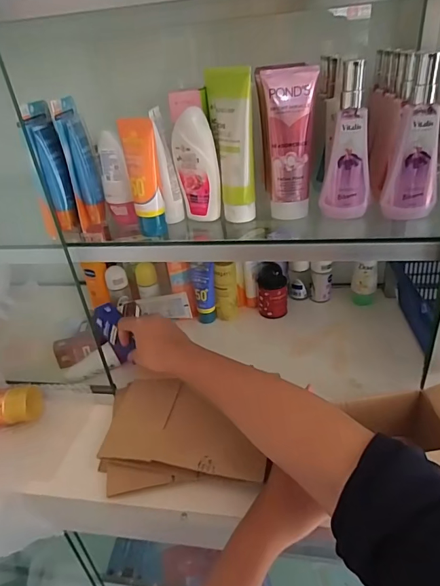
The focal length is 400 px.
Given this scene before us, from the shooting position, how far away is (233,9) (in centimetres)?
73.3

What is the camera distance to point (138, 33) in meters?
0.746

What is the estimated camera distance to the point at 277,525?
390mm

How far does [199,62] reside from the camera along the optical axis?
79.7 cm

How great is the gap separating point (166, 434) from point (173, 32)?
2.362ft

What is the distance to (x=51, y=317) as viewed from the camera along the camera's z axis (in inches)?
29.46

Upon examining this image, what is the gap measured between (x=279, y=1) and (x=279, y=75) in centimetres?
42.9

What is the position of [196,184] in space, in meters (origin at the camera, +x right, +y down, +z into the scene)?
(-0.027, -0.127, 0.466)

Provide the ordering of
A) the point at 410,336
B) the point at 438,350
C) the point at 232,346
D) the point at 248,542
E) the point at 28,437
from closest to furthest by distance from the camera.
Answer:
the point at 248,542
the point at 438,350
the point at 28,437
the point at 410,336
the point at 232,346

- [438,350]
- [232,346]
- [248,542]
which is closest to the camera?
[248,542]

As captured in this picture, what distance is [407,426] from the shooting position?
1.550ft

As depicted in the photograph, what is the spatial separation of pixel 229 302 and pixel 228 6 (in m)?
0.544

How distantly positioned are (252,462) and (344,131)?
1.207ft

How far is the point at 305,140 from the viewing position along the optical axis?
0.439 metres

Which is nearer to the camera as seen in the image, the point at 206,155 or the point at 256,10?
the point at 206,155

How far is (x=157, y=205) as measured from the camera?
45.4cm

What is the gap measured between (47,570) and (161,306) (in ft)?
2.926

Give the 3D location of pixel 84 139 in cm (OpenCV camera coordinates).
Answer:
(-15.9, -18.0, 46.5)

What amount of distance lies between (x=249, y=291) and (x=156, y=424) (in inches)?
13.29

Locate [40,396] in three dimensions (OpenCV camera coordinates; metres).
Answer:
(-0.255, 0.147, 0.563)

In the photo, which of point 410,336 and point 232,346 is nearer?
point 410,336

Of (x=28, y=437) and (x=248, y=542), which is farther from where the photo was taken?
(x=28, y=437)

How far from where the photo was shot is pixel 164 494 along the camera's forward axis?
17.78 inches
